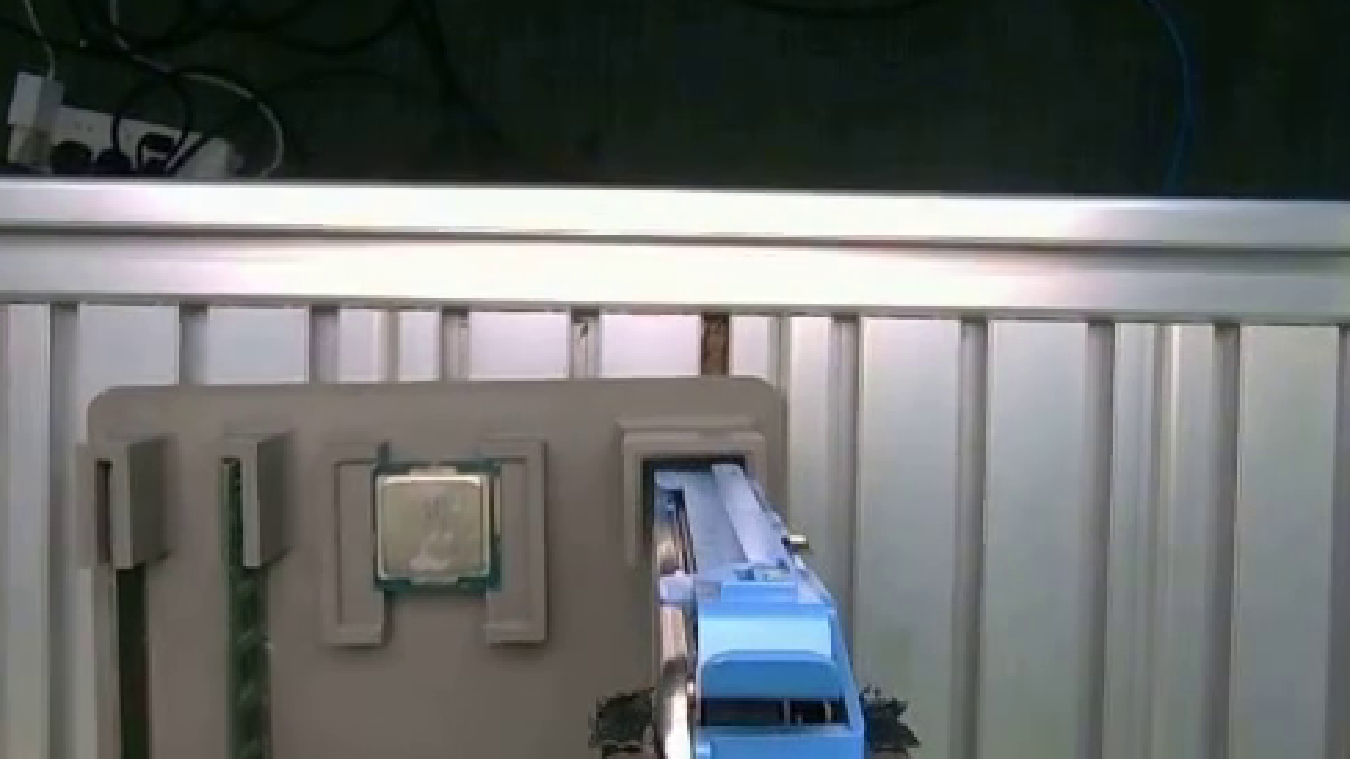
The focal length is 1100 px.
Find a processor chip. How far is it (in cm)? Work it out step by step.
Pixel: (434, 509)
Endpoints: (436, 465), (436, 586)
Apparent size = 586 − 465 = 121 px
Physical size ≈ 3.5 cm
Distance = focal length × physical size / apparent size = 1100 × 3.5 / 121 = 31.8 cm
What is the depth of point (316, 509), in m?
0.317
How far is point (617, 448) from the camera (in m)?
0.326
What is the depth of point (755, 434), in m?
0.318
